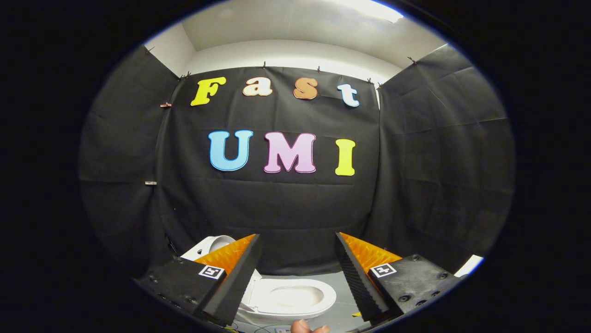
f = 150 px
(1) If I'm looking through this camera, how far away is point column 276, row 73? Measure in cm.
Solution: The depth is 117.7cm.
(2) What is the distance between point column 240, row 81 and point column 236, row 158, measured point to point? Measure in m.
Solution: approx 0.890m
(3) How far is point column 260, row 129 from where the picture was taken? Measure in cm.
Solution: It's about 105.5cm away.
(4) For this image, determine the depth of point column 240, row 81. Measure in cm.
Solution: Roughly 110.1cm.
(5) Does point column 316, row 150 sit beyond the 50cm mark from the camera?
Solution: yep
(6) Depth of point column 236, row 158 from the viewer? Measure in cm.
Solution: Estimated at 99.5cm.
